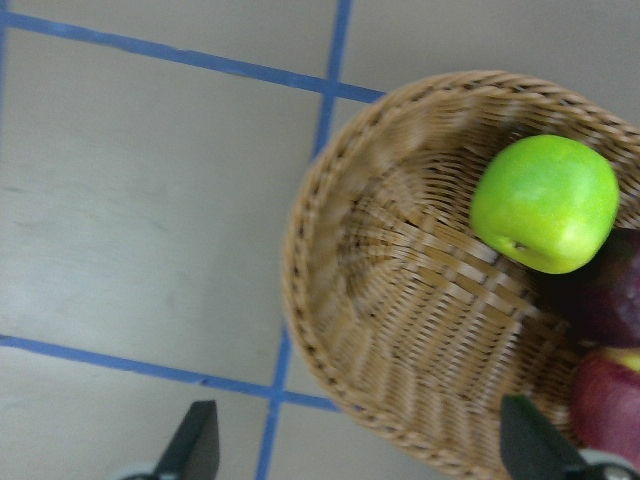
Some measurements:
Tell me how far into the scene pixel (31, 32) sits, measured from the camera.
322mm

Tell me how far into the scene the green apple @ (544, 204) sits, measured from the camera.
273mm

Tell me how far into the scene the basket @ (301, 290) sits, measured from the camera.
278mm

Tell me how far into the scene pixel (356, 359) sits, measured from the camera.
319mm

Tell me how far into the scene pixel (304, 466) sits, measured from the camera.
375mm

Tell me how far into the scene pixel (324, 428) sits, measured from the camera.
369mm

